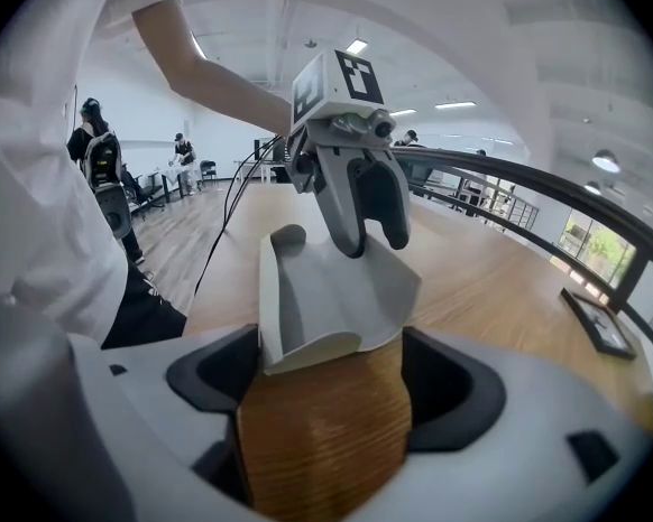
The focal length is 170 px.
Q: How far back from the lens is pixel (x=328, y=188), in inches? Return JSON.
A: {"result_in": 5.2}
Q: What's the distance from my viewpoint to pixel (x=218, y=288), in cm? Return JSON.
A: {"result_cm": 15.8}
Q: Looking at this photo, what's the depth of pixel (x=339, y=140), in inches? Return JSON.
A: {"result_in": 5.2}
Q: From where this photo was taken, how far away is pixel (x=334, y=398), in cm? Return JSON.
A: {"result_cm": 9.1}
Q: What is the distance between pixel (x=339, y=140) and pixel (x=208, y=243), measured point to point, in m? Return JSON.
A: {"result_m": 1.884}
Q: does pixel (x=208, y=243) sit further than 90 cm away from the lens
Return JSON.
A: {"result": true}
